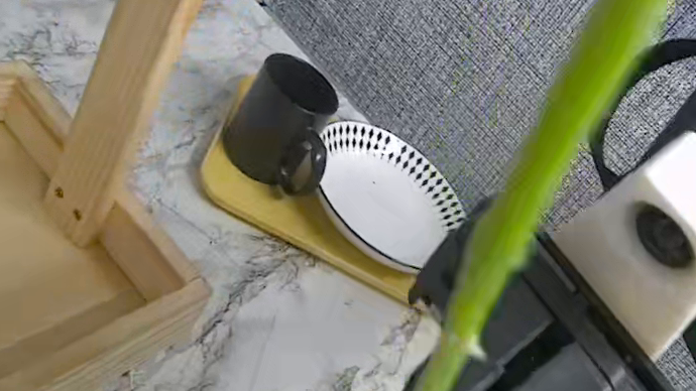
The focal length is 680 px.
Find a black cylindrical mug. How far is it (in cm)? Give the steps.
Location: (270, 139)
Edge pixels: (260, 182), (309, 64)
Size in the image = √((309 - 260)² + (182 - 64)²) = 128 px
Actual size ≈ 11.8 cm
Depth = focal length · actual size / size in the image = 680 · 11.8 / 128 = 62.7 cm
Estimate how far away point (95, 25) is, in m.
0.680
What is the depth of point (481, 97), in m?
0.872
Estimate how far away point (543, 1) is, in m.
0.810
